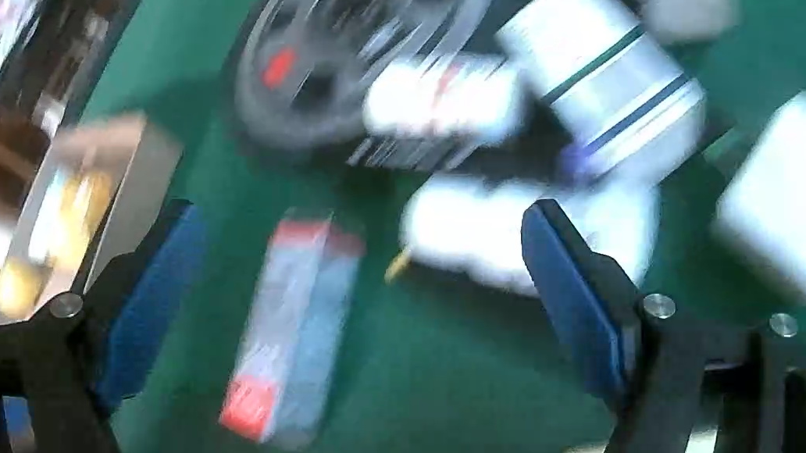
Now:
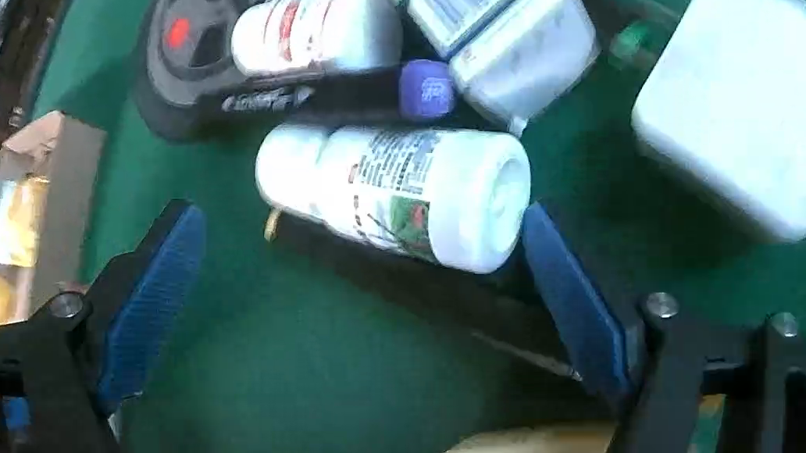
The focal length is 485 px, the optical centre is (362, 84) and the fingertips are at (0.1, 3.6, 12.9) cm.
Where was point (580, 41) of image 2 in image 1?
[683, 144]
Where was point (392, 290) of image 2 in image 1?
[516, 323]
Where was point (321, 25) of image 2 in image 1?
[474, 100]
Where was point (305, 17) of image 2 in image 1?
[459, 90]
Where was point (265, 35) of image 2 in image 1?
[414, 103]
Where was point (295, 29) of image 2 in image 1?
[444, 103]
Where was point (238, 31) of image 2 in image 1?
[376, 90]
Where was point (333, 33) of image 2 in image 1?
[484, 109]
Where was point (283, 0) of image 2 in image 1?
[429, 71]
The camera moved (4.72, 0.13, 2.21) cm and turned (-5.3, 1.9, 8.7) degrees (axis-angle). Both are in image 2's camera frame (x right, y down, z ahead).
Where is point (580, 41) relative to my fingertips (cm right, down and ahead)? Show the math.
Same point in image 1: (683, 144)
Lens distortion: too large to triangulate
Depth by eye ~ 11.5 cm
Right of the camera ~ 5.6 cm
Down from the camera ~ -1.1 cm
From the fingertips = (right, down, depth) - fingertips = (5.6, -1.1, 11.5) - (0.1, 3.6, 12.9) = (5.5, -4.7, -1.4) cm
Would closing now pinch that exact spot? no
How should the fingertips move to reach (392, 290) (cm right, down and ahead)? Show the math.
Same point in image 1: (516, 323)
Lens distortion: too large to triangulate
Depth by eye ~ 12.7 cm
Right of the camera ~ 0.8 cm
Down from the camera ~ 5.8 cm
From the fingertips = (right, down, depth) - fingertips = (0.8, 5.8, 12.7) - (0.1, 3.6, 12.9) = (0.7, 2.2, -0.2) cm
Would closing now pinch that exact spot? no
